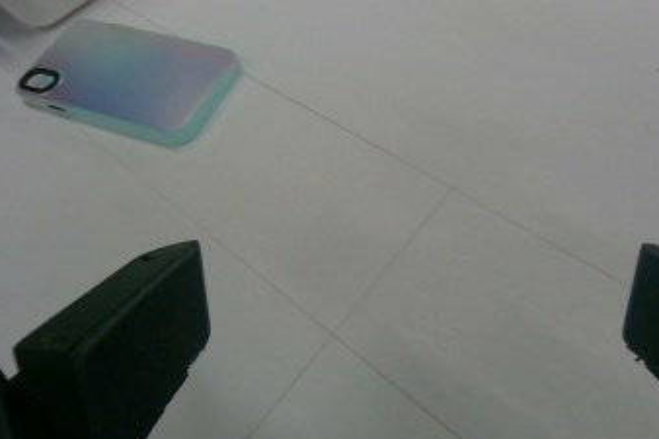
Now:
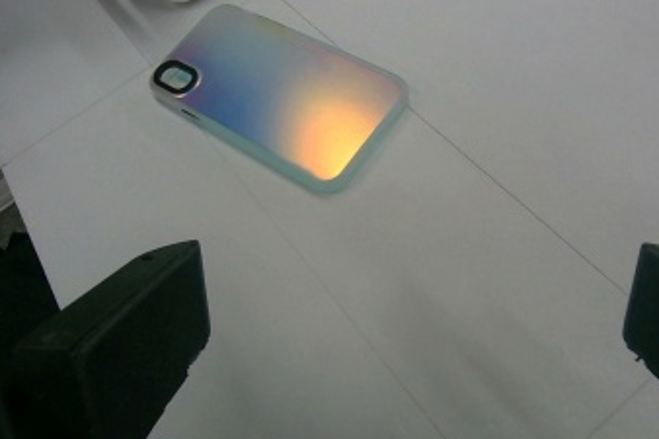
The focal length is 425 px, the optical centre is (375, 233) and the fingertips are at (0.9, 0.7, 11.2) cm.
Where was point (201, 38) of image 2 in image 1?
[61, 47]
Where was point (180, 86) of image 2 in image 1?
[45, 86]
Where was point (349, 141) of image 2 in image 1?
[192, 100]
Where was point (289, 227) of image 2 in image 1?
[149, 175]
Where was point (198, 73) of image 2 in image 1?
[60, 74]
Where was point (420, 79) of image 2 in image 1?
[249, 51]
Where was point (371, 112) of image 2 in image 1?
[208, 77]
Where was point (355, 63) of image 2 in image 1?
[193, 45]
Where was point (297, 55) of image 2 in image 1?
[144, 46]
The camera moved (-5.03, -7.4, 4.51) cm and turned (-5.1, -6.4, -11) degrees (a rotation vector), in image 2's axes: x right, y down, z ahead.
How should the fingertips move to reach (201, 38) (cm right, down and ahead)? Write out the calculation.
In image 1: (61, 47)
Lens distortion: small
With the camera's turn undone = (61, 47) rotated by (5.1, 6.4, 11) degrees = (159, -37)
Shift in y = -37 - 38 = -75 px
Pixels from centre = -37 - 233 = -270 px
Depth = (focal length * move down - pixels from centre * move ahead) / shift = (425 * (-7.4) - (-270) * 4.51) / (-75) = (-3145 - (-1217.7)) / (-75) = -1927.3 / (-75) = 25.7 cm
Right of the camera: about -10.6 cm
Down from the camera: about -11.9 cm
Offset = (right, down, depth) - fingertips = (-10.6, -11.9, 25.7) - (0.9, 0.7, 11.2) = (-11.5, -12.6, 14.5) cm
Would the fingertips close on that exact spot? no
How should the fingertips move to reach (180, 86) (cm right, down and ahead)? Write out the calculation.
In image 1: (45, 86)
Lens distortion: small
With the camera's turn undone = (45, 86) rotated by (5.1, 6.4, 11) degrees = (139, 0)
Shift in y = 0 - 86 = -86 px
Pixels from centre = 0 - 233 = -233 px
Depth = (focal length * move down - pixels from centre * move ahead) / shift = (425 * (-7.4) - (-233) * 4.51) / (-86) = (-3145 - (-1050.83)) / (-86) = -2094.17 / (-86) = 24.4 cm
Right of the camera = (x - centre x) * depth / focal length = (180 - 375) * 24.4 / 425 = -11.2 cm
Down from the camera = (y - centre y) * depth / focal length = (86 - 233) * 24.4 / 425 = -8.4 cm
Offset = (right, down, depth) - fingertips = (-11.2, -8.4, 24.4) - (0.9, 0.7, 11.2) = (-12.1, -9.1, 13.2) cm
Would the fingertips close on that exact spot? no
